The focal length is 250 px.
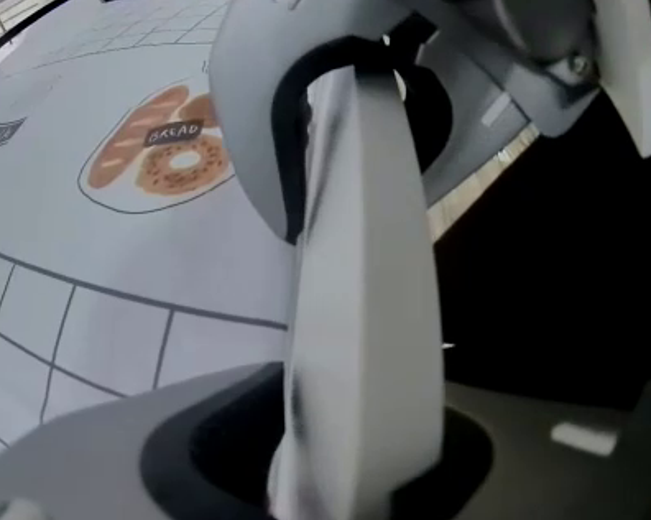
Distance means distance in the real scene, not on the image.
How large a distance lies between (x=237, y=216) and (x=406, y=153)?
0.105 m

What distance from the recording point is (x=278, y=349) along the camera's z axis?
12.0 cm

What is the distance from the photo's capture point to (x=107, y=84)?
16.7 centimetres

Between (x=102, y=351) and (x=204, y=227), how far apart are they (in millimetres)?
90

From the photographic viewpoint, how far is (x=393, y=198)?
0.215 ft

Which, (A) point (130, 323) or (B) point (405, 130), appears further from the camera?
(A) point (130, 323)

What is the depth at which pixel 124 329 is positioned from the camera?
0.105m

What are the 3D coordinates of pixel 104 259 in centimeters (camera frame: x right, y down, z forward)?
(-13.0, 0.2, 11.5)

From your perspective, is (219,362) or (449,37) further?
(219,362)

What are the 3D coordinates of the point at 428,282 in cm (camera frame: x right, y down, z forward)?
(2.4, 0.5, 5.5)

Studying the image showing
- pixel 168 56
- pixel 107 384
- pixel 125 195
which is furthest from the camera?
pixel 168 56

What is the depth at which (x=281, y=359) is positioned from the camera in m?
0.118

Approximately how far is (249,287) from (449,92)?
0.127 m

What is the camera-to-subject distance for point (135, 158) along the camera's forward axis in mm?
142

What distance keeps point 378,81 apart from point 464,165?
0.174 ft

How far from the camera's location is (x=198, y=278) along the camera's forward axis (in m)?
0.124

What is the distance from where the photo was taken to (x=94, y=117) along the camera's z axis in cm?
14.9

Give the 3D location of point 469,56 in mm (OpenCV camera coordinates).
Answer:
(51, -69, 64)

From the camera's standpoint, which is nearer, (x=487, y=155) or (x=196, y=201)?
(x=487, y=155)

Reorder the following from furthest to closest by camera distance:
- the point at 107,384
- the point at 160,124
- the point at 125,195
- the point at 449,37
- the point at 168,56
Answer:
the point at 168,56 > the point at 160,124 > the point at 125,195 > the point at 107,384 > the point at 449,37

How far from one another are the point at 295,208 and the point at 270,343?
68 millimetres

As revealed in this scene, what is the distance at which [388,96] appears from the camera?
8.3cm
